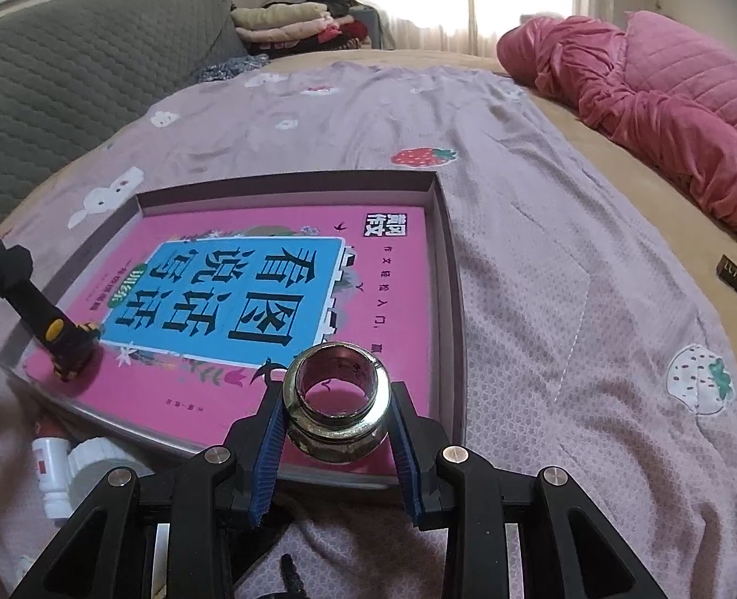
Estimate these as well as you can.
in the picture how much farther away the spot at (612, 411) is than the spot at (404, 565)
approx. 3.8 cm
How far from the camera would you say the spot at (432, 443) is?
approx. 8.7 cm
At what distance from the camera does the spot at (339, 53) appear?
approx. 126.8 cm
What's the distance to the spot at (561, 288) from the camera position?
approx. 20.4 cm
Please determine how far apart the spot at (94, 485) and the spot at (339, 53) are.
approx. 170.8 cm
